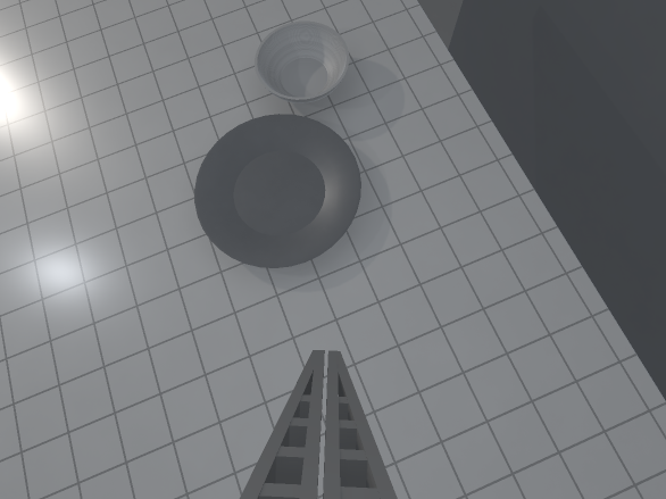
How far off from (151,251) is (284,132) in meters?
0.192

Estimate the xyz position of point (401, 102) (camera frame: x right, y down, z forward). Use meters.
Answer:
(0.078, -0.168, 0.465)

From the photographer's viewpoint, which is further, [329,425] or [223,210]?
[223,210]

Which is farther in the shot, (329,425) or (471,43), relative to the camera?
(471,43)

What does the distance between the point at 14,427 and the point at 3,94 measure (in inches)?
15.23

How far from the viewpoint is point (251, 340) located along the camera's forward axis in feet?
1.302

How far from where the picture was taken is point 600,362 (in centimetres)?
38.0

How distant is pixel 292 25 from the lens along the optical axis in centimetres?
46.3

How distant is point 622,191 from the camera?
0.759 meters

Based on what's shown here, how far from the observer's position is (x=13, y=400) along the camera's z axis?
39.0cm

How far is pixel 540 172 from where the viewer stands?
0.964m

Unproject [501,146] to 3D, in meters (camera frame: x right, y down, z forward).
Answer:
(0.183, -0.113, 0.445)

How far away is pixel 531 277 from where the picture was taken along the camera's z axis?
404 millimetres

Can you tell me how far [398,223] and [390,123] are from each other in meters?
0.120

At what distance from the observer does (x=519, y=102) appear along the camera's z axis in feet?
3.068

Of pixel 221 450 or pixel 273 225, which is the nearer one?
pixel 221 450

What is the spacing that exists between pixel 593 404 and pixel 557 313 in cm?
8.4

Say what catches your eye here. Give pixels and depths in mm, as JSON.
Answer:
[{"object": "plate", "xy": [277, 191], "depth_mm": 436}]
